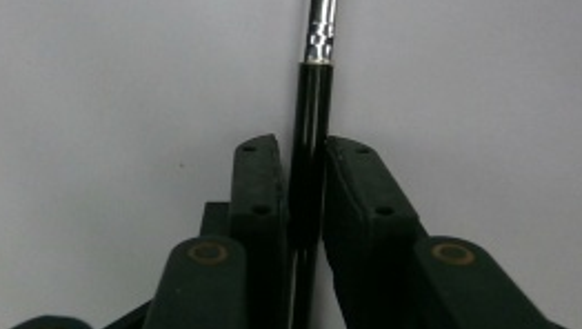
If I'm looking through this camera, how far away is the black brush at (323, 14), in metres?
0.107 m
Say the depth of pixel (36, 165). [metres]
0.109 m
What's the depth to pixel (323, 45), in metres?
0.107 m
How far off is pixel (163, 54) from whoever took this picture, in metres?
0.108 m
